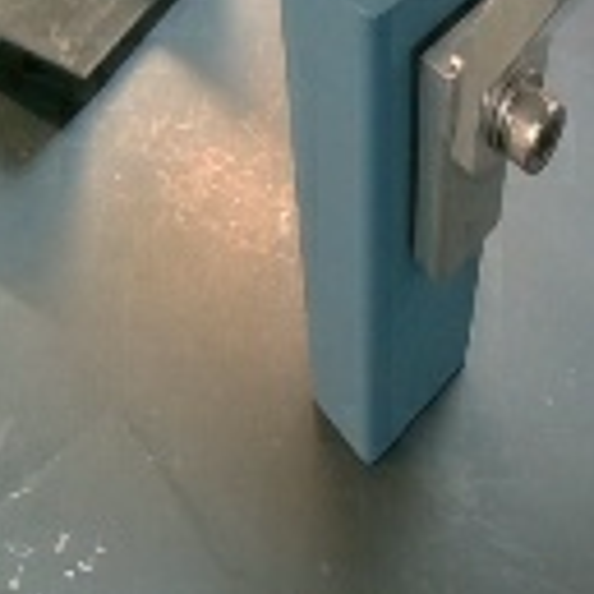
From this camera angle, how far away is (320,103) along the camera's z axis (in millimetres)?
132

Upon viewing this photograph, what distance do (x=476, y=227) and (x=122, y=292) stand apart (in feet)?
0.349

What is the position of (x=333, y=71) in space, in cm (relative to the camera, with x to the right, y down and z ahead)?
(0.7, -2.9, 12.4)

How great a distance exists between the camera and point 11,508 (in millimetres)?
180

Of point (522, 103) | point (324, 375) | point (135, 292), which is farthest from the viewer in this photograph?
point (135, 292)

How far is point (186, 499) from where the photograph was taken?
0.589 ft

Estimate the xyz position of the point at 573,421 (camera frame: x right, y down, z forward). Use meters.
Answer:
(0.074, 0.025, 0.185)

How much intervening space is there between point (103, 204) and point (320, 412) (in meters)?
0.085

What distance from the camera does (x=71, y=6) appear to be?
0.256m

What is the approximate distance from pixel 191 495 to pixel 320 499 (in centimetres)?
3.2

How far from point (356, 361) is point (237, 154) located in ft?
0.287

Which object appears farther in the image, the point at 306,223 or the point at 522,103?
the point at 306,223

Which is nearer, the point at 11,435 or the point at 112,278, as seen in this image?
the point at 11,435

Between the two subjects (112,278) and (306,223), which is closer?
(306,223)

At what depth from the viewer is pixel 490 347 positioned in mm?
196

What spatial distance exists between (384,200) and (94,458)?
9.5cm

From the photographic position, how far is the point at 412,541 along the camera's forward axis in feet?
0.564

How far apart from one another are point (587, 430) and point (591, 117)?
93 millimetres

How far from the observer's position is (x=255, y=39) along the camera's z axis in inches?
10.13

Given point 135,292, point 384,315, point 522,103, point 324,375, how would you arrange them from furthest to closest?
point 135,292, point 324,375, point 384,315, point 522,103

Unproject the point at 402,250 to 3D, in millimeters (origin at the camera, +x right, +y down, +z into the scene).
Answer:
(22, -7, 148)

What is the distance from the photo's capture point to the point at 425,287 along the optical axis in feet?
0.533

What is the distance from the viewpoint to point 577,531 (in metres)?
0.171
